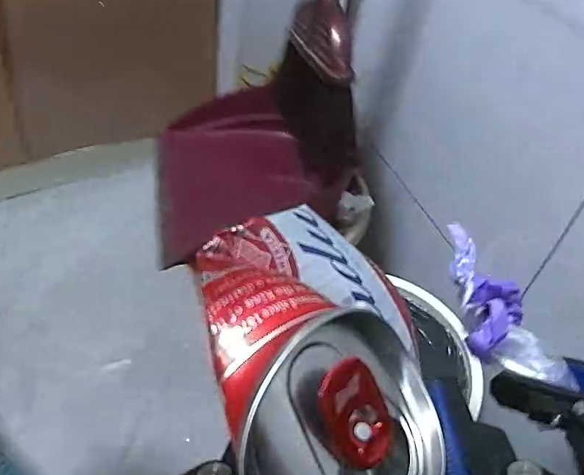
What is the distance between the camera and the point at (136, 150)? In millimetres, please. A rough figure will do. around 1024 mm
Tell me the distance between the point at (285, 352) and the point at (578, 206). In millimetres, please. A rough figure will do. around 353 mm
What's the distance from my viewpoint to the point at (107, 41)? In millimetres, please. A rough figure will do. around 813 mm
